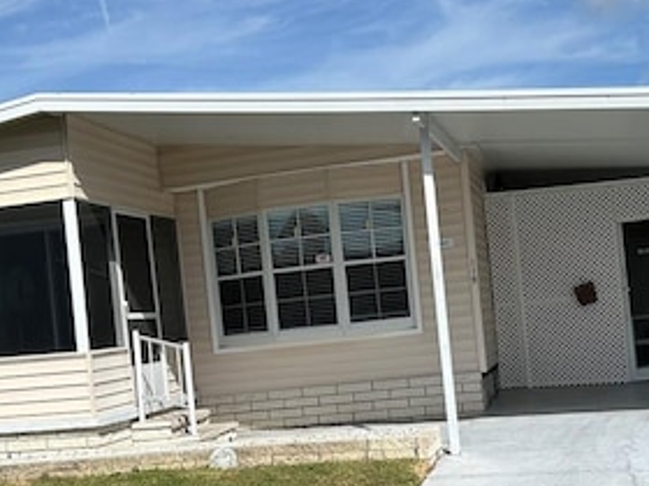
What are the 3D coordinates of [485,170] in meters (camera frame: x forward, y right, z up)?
(15.32, 2.08, 0.94)

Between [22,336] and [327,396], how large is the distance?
342cm

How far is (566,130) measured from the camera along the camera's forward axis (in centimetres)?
1115

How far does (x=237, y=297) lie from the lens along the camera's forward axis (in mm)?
13143

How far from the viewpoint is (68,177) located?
1101cm

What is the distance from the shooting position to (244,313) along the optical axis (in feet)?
43.0

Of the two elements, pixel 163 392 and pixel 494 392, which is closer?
pixel 163 392

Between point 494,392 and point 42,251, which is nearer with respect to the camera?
point 42,251

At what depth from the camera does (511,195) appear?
1525cm

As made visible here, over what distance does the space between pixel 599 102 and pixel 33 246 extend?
5399mm

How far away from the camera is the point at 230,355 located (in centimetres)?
1303

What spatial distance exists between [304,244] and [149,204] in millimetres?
1735

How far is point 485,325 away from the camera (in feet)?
45.5

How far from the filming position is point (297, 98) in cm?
1039

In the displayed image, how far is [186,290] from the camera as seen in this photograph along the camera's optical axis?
13.2 m

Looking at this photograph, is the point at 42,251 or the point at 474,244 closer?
the point at 42,251

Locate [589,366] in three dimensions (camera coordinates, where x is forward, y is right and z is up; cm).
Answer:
(1510, 342, -160)

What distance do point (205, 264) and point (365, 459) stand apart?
13.4 feet

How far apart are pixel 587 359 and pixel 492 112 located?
5992 mm

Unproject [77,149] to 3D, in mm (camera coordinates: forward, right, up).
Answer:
(11196, -2341, 886)

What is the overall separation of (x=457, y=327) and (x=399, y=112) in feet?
10.8
